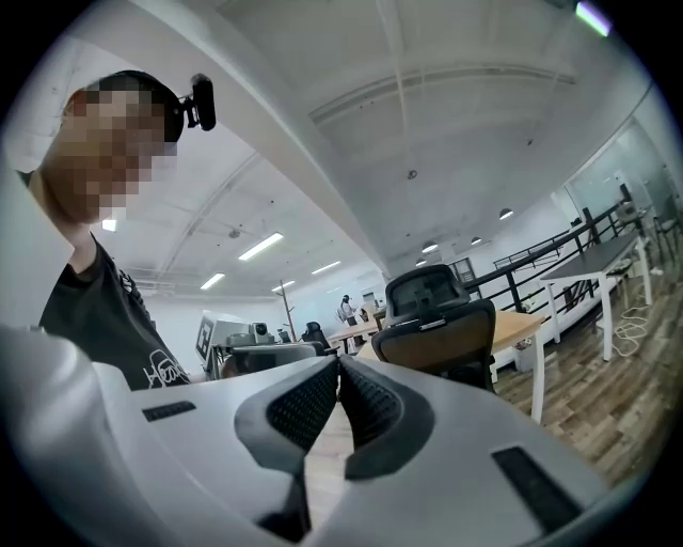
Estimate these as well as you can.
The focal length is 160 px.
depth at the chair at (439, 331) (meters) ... 0.53
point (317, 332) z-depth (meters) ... 2.33
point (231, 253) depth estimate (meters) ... 3.96
